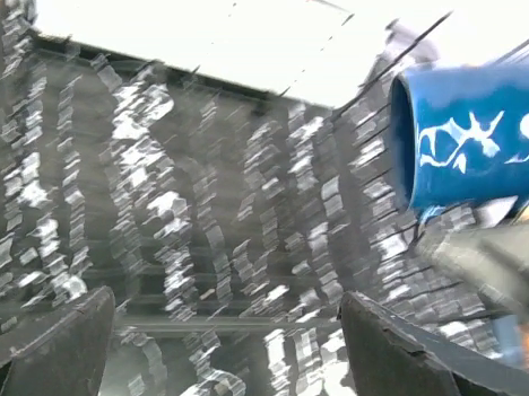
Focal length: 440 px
Q1. If I push the dark navy cup from its right side, will it move toward the centre or away from the centre of the photo?
A1. toward the centre

Q2. If the gripper slid straight sideways into the dark navy cup, which side of the dark navy cup, as the camera sees it, would take the hit, left or right?
A2. left

